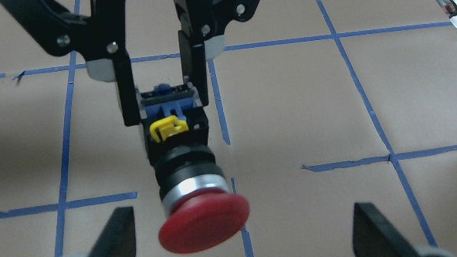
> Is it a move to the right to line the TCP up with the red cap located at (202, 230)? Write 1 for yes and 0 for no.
0
